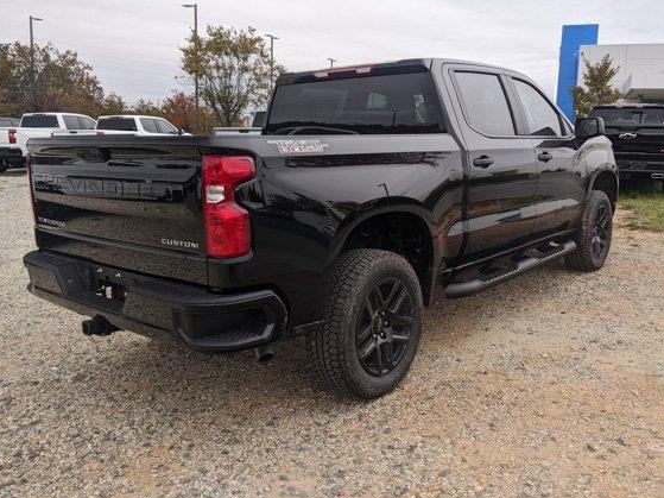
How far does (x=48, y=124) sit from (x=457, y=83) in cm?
1709

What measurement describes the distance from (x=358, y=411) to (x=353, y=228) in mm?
973

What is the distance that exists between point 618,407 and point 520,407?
1.67ft

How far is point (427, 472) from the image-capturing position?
2627mm

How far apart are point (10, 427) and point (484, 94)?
3578 millimetres

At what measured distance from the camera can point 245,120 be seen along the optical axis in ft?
93.9

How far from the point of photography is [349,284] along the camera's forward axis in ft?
9.82

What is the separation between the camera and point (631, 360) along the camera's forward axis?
379cm

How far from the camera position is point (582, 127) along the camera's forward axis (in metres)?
5.26

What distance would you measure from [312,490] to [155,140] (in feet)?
5.44

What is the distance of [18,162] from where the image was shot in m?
18.3

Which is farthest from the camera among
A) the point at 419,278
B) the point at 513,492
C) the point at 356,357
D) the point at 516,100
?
the point at 516,100

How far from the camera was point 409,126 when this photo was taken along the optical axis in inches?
151

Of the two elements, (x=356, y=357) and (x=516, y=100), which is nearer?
(x=356, y=357)

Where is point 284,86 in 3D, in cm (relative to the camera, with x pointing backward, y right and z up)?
(-448, -36, 123)

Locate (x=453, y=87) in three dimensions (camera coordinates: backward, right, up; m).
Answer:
(-3.87, 0.79, 1.05)

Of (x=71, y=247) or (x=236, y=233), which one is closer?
(x=236, y=233)

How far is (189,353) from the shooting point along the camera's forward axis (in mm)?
3995

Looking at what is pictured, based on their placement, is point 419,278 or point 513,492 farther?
point 419,278

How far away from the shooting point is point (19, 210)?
1063 cm

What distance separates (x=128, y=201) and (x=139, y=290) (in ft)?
1.44

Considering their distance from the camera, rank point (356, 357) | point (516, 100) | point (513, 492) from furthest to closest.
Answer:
point (516, 100) → point (356, 357) → point (513, 492)

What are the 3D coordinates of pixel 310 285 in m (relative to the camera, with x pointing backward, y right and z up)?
(-2.86, -0.10, -0.18)
